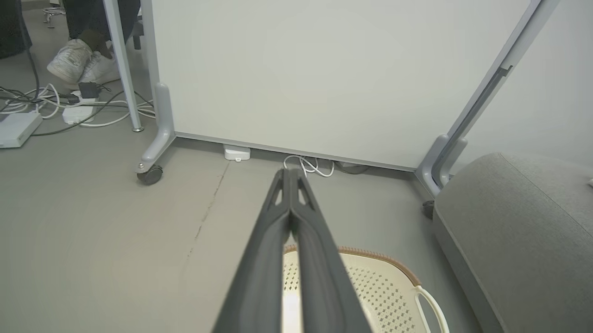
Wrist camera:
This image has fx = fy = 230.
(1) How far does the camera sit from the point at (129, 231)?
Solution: 53.7 cm.
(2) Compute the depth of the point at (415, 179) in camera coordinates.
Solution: 95.4 cm.
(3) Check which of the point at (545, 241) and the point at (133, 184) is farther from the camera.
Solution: The point at (133, 184).
